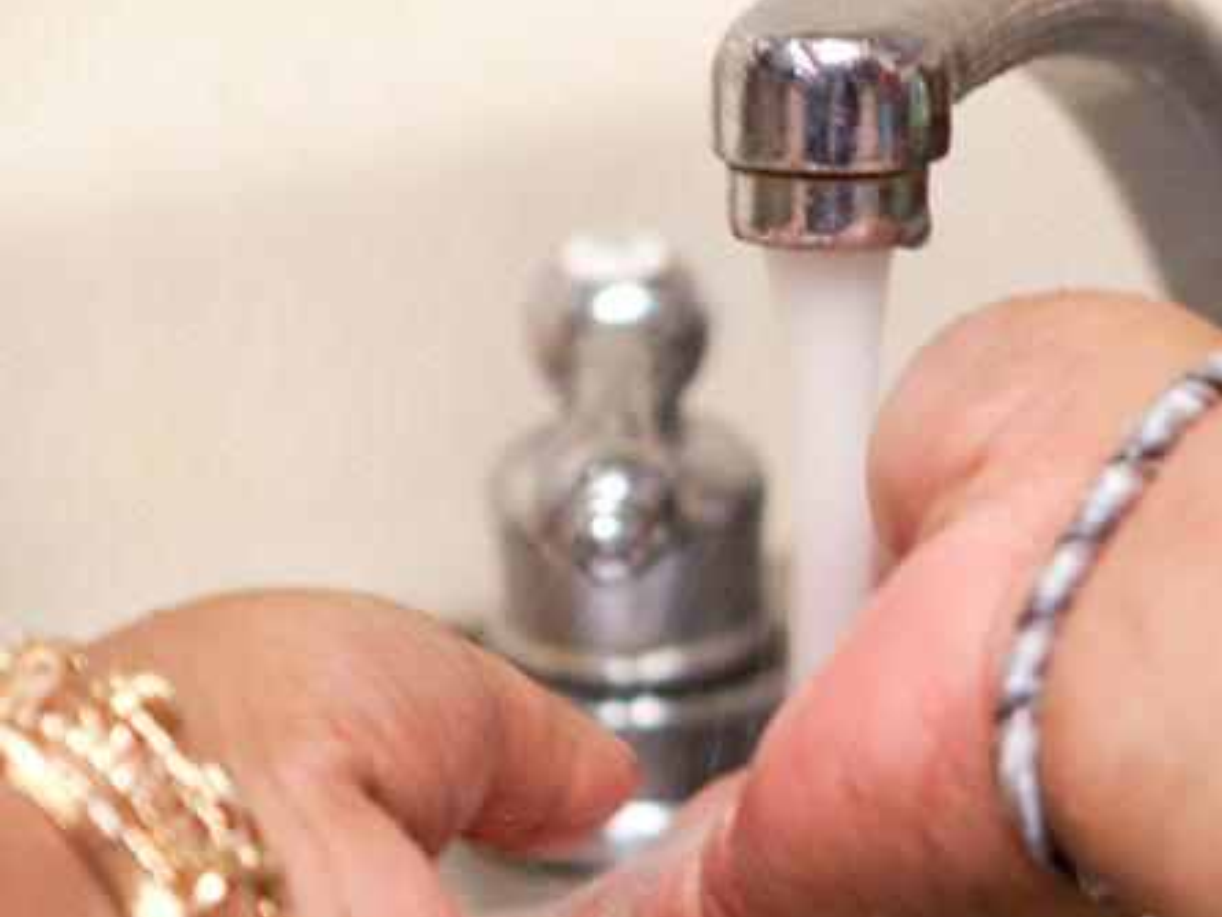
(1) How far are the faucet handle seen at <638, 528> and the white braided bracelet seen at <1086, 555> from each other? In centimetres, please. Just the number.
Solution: 13.1
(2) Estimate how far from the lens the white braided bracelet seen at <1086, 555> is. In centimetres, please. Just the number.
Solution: 42.2
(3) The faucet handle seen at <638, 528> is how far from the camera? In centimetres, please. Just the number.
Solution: 53.8
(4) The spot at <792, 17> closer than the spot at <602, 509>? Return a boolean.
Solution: True
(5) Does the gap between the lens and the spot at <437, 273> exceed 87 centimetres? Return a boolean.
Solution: False
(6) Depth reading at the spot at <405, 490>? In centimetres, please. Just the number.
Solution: 59.2
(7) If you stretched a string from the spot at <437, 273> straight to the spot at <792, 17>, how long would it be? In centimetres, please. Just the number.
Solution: 18.2
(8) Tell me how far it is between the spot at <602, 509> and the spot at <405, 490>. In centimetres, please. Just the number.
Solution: 6.8
